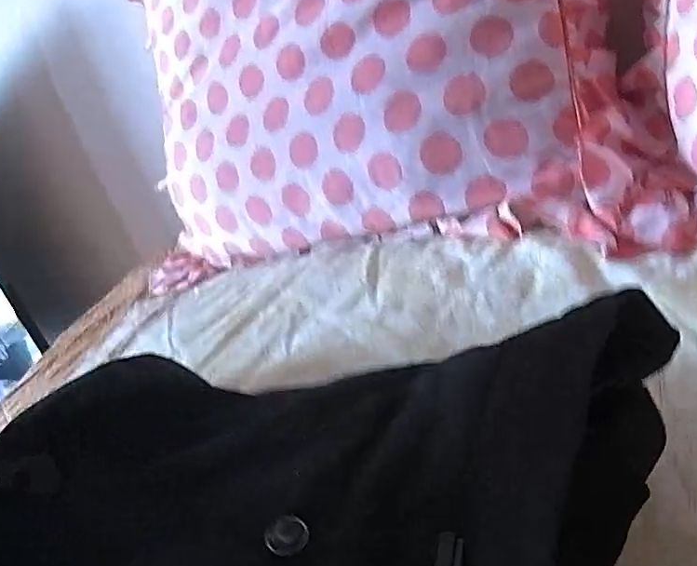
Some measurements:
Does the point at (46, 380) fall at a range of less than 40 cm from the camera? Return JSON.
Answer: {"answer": false}
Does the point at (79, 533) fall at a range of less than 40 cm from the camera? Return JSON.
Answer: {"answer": true}
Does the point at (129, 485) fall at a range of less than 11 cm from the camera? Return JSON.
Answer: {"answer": false}
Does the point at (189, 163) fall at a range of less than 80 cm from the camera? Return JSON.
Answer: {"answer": true}
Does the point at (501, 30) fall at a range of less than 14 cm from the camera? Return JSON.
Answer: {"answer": false}
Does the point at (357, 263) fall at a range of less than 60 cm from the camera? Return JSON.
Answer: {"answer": true}
